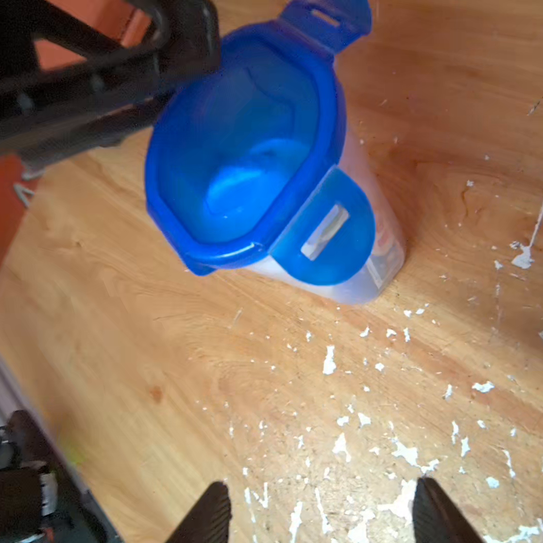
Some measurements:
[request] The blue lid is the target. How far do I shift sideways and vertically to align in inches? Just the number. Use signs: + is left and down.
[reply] (+1.1, -3.2)
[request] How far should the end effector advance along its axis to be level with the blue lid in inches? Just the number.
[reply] 2.7
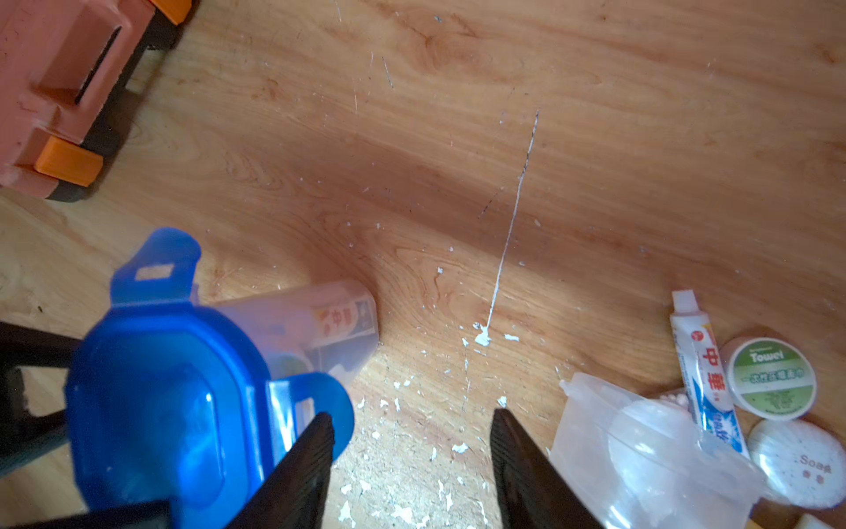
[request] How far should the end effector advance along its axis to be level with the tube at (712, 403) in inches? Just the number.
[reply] 2.6
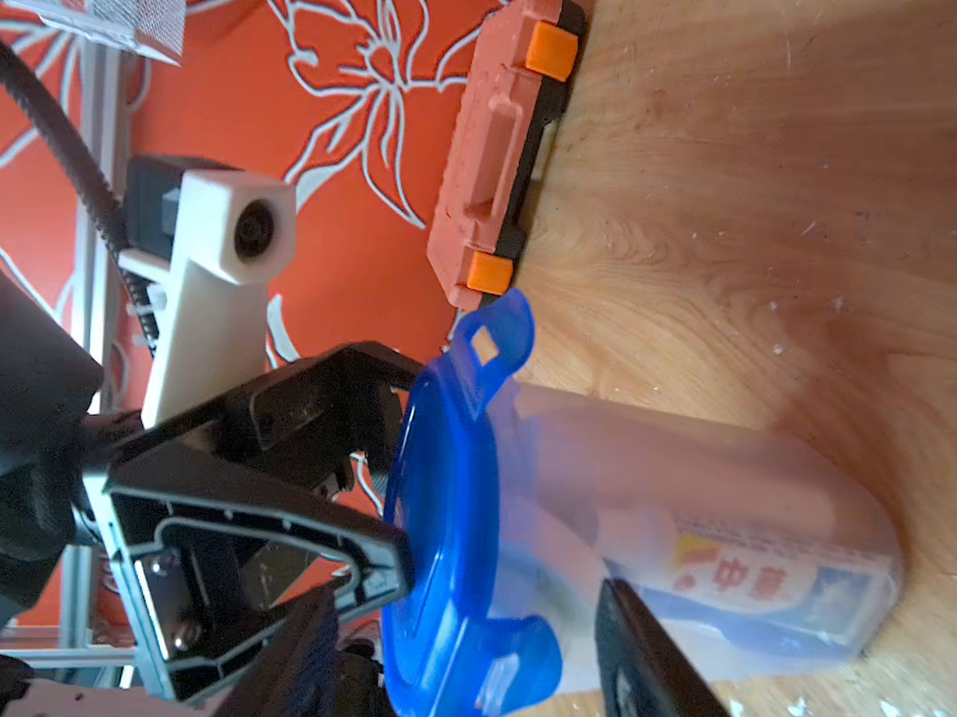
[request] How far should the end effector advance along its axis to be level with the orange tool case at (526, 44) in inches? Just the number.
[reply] 16.4
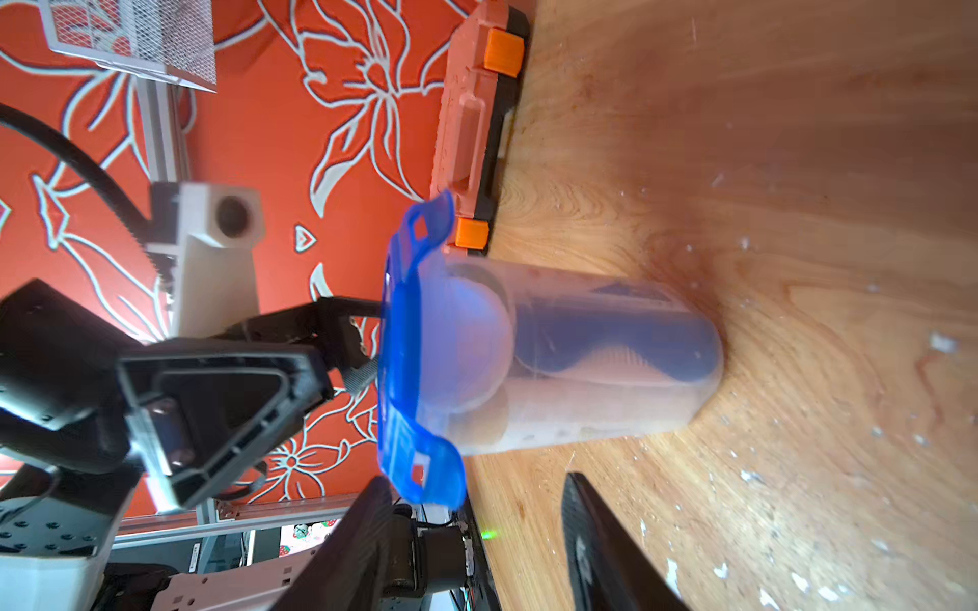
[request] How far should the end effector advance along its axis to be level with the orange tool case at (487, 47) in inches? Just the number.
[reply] 14.8
